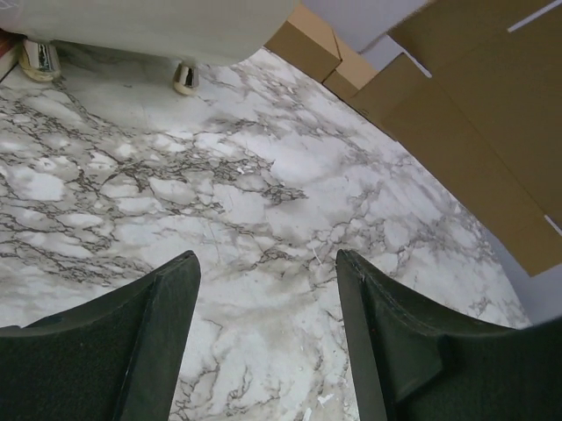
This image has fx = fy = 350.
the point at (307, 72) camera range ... 0.55 m
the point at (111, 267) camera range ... 0.23 m
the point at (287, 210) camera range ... 0.37 m
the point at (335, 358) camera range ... 0.31 m
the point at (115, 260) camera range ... 0.23 m
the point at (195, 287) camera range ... 0.14 m
